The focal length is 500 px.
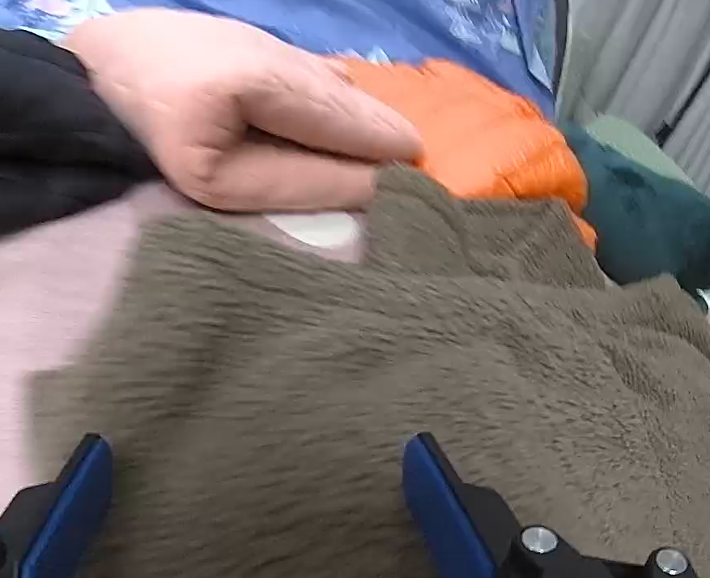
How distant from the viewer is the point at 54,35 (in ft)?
2.116

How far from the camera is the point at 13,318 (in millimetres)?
188

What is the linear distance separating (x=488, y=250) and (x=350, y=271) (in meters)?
0.199

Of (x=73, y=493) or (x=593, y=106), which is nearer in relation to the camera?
(x=73, y=493)

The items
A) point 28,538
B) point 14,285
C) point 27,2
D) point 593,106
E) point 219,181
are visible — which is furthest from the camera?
point 593,106

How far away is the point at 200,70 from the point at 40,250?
0.131 m

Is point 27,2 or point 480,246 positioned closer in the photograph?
point 480,246

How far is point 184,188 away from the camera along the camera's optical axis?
0.872 feet

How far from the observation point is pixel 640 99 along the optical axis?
1316 millimetres

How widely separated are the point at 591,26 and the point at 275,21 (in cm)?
121.3

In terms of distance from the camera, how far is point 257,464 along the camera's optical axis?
0.402 feet

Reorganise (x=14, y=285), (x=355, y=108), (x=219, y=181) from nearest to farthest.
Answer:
(x=14, y=285) → (x=219, y=181) → (x=355, y=108)

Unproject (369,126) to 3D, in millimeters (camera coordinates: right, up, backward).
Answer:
(13, 115, -343)

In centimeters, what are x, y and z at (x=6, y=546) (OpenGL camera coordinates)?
(-5.6, -4.4, -6.0)

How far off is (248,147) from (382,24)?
2.796ft

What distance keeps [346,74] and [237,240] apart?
0.276 meters

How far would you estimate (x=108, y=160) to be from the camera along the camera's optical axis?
0.252 meters

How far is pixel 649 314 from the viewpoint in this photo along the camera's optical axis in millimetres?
319

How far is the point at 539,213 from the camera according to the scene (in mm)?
390

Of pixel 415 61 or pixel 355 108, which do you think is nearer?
pixel 355 108

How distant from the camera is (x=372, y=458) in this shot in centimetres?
13.1

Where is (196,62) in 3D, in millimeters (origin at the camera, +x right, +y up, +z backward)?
(-86, 133, -257)

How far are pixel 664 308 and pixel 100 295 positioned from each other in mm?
377
